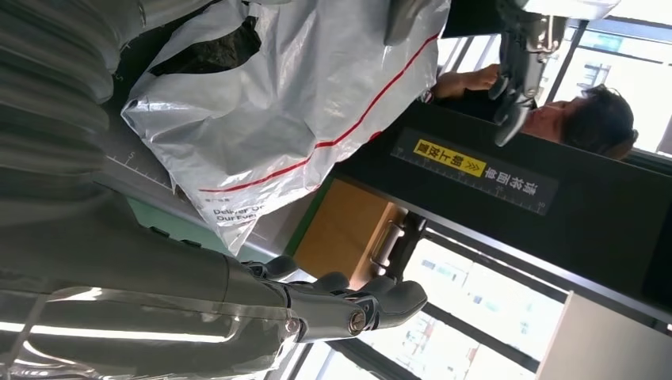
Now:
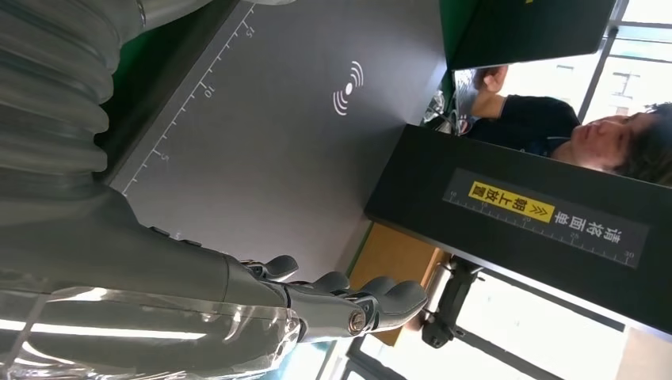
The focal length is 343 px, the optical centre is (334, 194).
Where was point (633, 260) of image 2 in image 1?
[544, 209]
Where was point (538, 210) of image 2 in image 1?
[472, 166]
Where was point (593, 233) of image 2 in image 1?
[514, 187]
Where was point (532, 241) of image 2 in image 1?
[464, 192]
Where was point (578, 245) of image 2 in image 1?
[501, 197]
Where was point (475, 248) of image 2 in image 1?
[415, 199]
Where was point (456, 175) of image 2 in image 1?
[404, 133]
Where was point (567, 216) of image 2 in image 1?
[496, 172]
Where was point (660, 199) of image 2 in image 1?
[571, 158]
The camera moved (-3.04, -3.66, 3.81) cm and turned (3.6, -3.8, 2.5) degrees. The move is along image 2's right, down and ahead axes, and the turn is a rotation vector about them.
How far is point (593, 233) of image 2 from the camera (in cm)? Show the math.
Same point in image 1: (514, 187)
Lens distortion: small
With the camera's turn undone = (514, 187) rotated by (-3.6, 3.8, -2.5) degrees = (544, 200)
Parallax in x = 544 − 593 = -49 px
Pixels from centre = 544 − 334 = 210 px
Depth = (focal length × move right − pixels from centre × move ahead) ÷ parallax = (343 × (-3.04) − 210 × 3.81) ÷ (-49) = (-1042.72 − 800.1) ÷ (-49) = -1842.82 ÷ (-49) = 37.6 cm
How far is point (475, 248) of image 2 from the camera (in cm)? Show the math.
Same point in image 1: (415, 199)
Lens distortion: small
With the camera's turn undone = (415, 199) rotated by (-3.6, 3.8, -2.5) degrees = (440, 217)
Parallax in x = 440 − 475 = -35 px
Pixels from centre = 440 − 334 = 106 px
Depth = (focal length × move right − pixels from centre × move ahead) ÷ parallax = (343 × (-3.04) − 106 × 3.81) ÷ (-35) = (-1042.72 − 403.86) ÷ (-35) = -1446.58 ÷ (-35) = 41.3 cm
